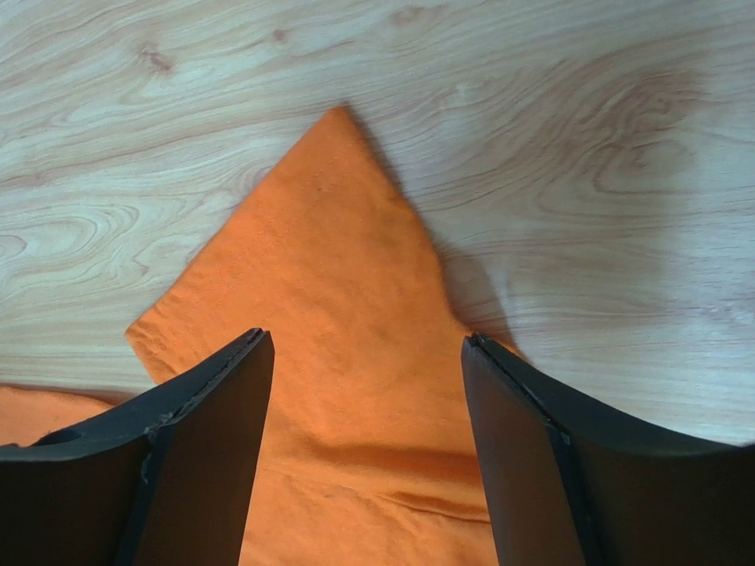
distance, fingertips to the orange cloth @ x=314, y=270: 4.9 cm
